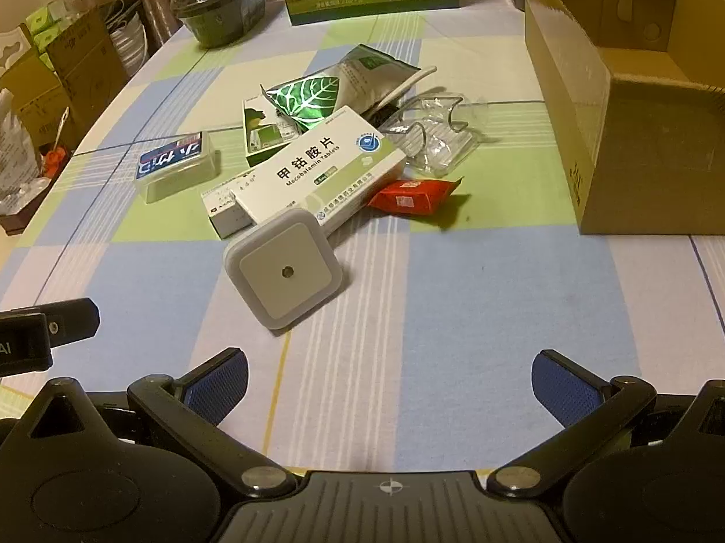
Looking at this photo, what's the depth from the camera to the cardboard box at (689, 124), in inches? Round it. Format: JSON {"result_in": 8}
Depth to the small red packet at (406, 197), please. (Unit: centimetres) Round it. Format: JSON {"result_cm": 31}
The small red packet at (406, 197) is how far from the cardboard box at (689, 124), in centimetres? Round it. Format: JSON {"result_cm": 20}
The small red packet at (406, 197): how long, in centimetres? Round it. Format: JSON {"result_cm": 6}
